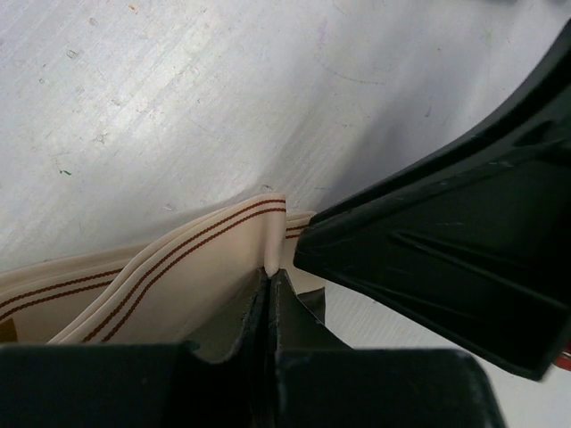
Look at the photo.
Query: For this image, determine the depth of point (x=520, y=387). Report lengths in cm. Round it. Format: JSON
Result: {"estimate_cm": 25}
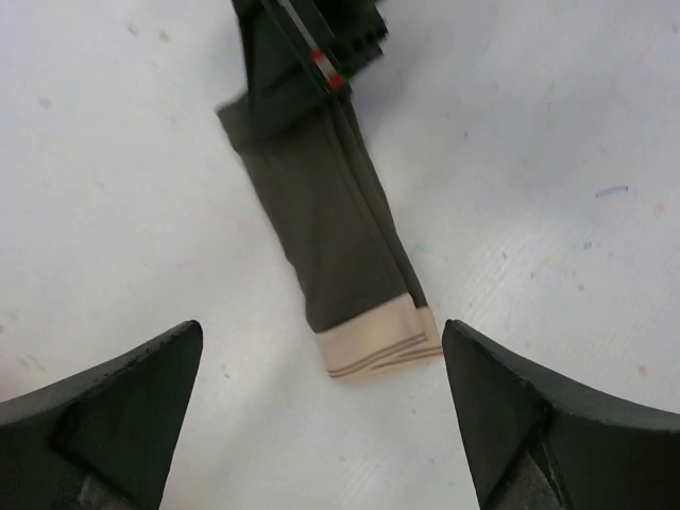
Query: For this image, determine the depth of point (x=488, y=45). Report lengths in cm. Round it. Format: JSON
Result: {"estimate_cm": 32}
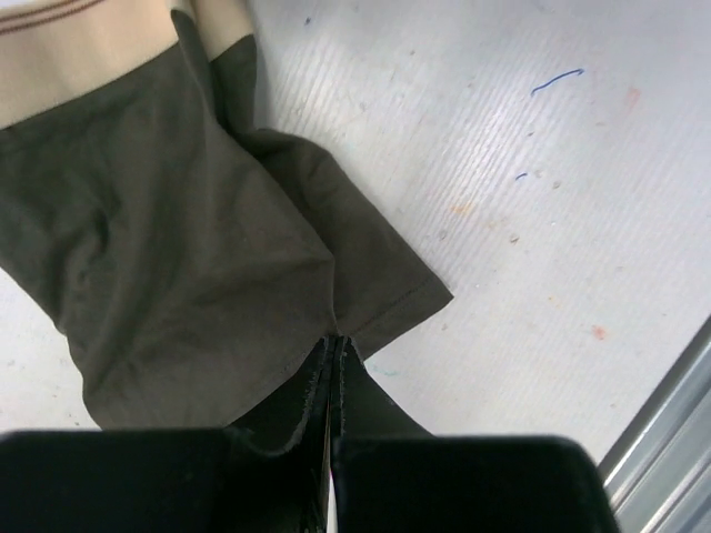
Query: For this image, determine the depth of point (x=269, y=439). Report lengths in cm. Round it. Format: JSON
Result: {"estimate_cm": 7}
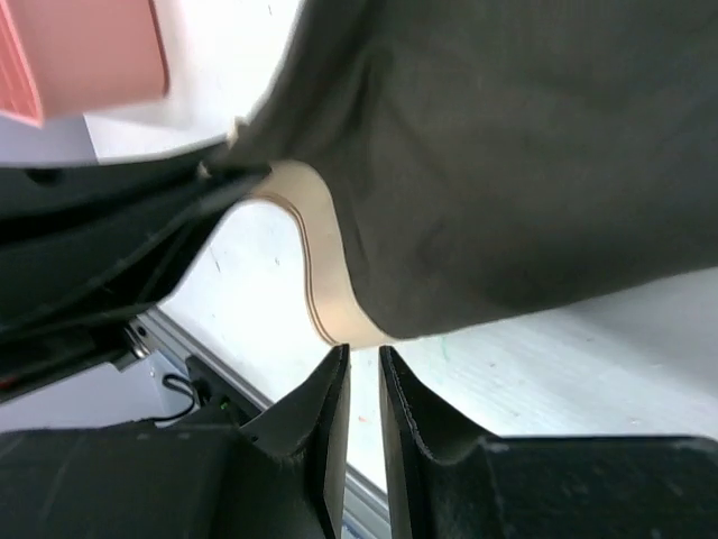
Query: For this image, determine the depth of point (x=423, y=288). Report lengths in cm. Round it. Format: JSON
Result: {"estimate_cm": 20}
